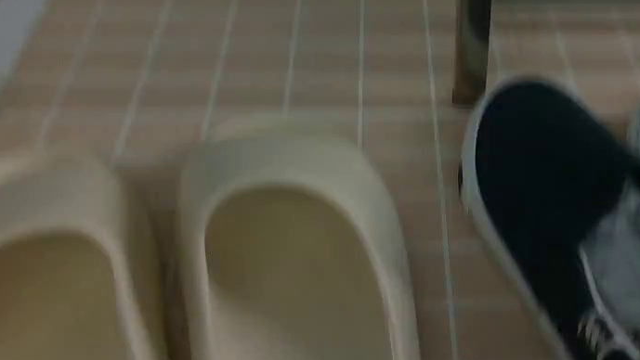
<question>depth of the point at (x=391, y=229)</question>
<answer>I'd estimate 0.392 m.</answer>
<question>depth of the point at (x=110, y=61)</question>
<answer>I'd estimate 0.556 m.</answer>
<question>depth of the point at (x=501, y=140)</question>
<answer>I'd estimate 0.409 m.</answer>
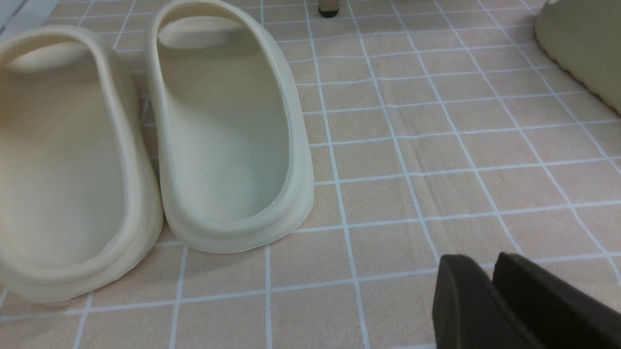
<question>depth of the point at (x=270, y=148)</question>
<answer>I'd estimate 0.289 m.</answer>
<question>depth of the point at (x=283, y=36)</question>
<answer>I'd estimate 0.438 m.</answer>
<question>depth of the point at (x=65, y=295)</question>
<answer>I'd estimate 0.227 m.</answer>
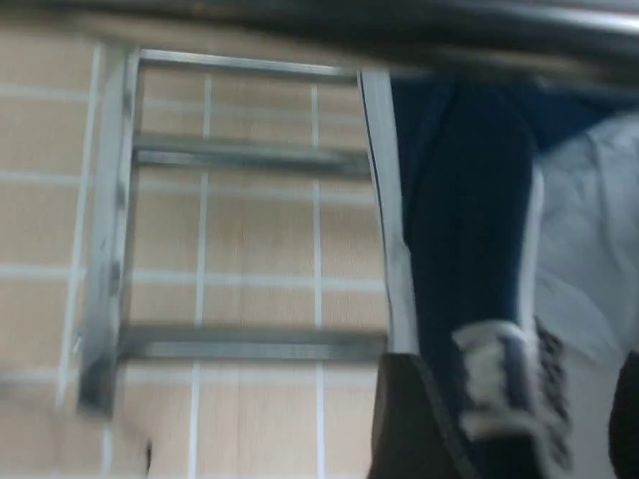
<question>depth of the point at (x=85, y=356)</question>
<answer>I'd estimate 0.169 m.</answer>
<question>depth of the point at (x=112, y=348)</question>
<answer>I'd estimate 0.167 m.</answer>
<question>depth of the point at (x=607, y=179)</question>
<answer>I'd estimate 0.171 m.</answer>
